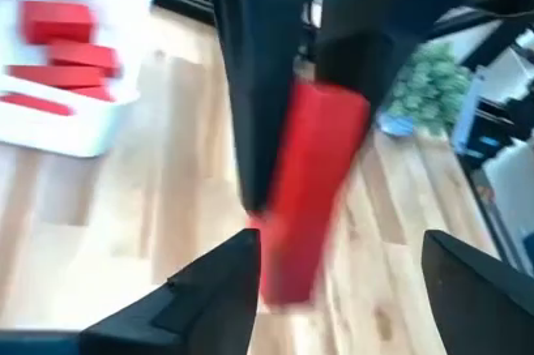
Of the right or left border of the picture, which does the red block seen at column 54, row 21 sit away from? Answer in JSON.
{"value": "right"}
Looking at a transparency of this image from its reverse side, is the red block seen at column 54, row 21 to the right or left? Answer in JSON.
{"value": "right"}
